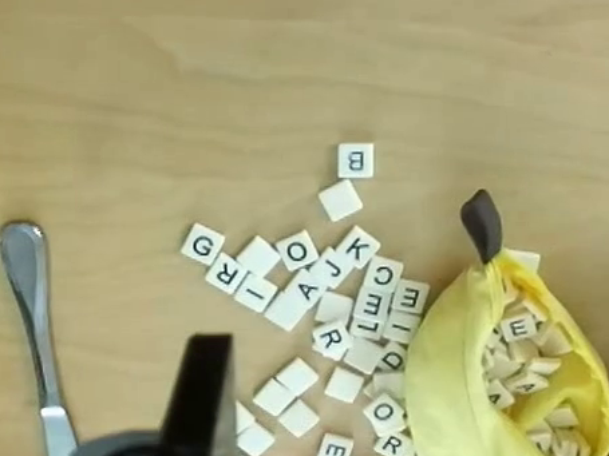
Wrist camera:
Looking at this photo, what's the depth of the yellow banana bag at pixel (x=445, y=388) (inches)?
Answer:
21 inches
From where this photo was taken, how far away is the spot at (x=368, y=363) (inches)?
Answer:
23 inches
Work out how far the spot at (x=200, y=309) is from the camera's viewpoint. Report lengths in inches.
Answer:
22 inches
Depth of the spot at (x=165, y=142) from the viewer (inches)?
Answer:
21 inches
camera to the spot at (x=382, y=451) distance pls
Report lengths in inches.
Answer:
24 inches
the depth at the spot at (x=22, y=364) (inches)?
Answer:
23 inches
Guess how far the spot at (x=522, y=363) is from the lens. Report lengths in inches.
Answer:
22 inches
